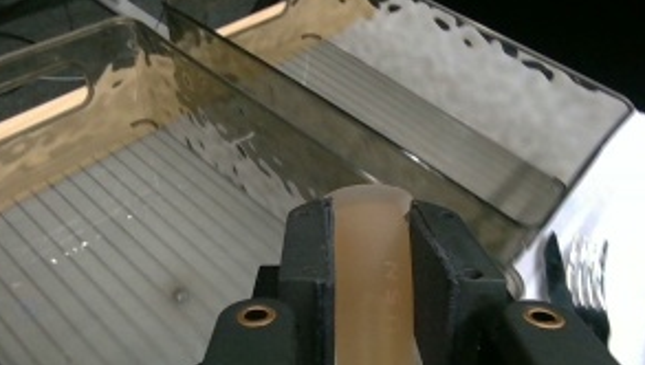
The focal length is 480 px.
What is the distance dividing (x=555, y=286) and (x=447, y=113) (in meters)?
0.163

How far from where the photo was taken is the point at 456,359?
0.243 ft

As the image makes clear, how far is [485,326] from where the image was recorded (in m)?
0.073

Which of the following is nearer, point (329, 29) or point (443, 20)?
point (443, 20)

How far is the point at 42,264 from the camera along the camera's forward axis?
24.7cm

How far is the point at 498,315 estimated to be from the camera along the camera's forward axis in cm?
7.1

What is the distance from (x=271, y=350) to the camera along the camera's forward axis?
0.202 ft

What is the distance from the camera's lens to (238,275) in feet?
0.843

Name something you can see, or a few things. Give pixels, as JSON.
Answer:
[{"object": "pale tan wooden handle", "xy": [373, 311]}]

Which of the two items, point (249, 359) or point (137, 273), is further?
point (137, 273)

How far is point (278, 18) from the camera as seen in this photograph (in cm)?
39.6

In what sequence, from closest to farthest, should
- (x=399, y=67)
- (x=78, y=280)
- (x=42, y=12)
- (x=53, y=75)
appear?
(x=78, y=280) → (x=53, y=75) → (x=399, y=67) → (x=42, y=12)

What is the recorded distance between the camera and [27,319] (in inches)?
8.90

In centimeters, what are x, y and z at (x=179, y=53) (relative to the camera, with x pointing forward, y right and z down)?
(26.8, -7.9, -7.1)

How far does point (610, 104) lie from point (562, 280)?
0.117 meters

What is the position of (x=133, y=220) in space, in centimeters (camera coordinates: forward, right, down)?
(27.3, -10.9, 2.2)

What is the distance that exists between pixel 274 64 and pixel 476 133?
0.572ft

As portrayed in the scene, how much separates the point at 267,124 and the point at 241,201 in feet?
0.213
